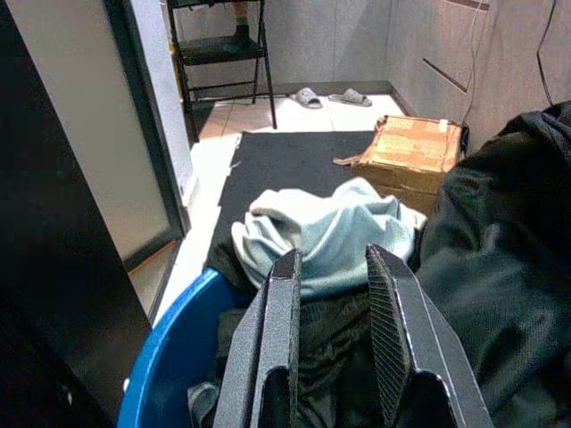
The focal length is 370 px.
Between the point at x=143, y=150 and the cardboard box at x=410, y=151, the one more in the foreground is the point at x=143, y=150.
The segment joining the point at x=419, y=262 and the point at x=357, y=263 has a length of 0.048 m.
The camera sees the point at x=419, y=262 at a depth of 0.270 m.
